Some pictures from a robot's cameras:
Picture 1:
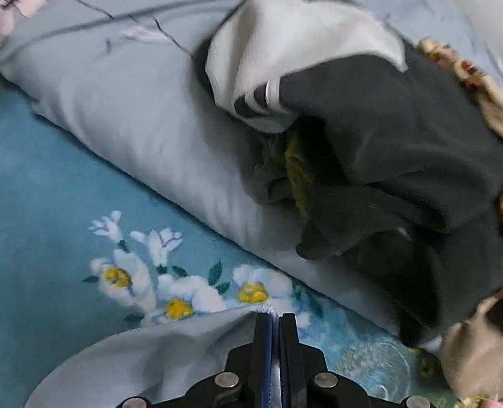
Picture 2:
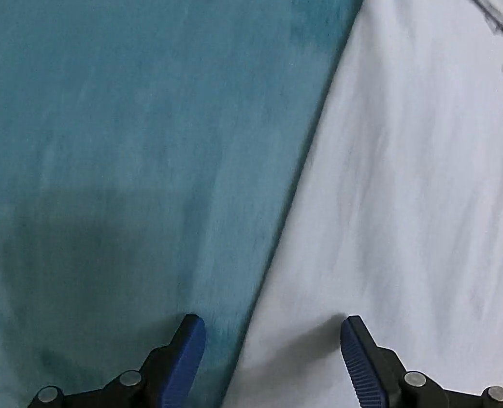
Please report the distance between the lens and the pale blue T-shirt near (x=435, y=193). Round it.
13cm
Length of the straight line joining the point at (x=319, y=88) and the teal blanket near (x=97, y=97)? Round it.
9cm
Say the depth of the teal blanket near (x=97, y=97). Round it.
10cm
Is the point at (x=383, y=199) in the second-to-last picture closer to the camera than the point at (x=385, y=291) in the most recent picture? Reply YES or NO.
NO
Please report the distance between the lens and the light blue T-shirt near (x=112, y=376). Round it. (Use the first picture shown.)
14cm
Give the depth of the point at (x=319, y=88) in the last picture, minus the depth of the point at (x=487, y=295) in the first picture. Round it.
-5cm
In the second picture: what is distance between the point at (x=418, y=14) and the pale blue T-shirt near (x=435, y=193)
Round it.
10cm
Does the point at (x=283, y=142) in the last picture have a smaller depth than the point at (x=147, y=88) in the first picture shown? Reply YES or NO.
YES
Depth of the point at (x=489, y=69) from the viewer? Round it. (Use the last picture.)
13cm
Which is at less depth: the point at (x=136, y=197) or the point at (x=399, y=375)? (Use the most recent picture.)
the point at (x=399, y=375)
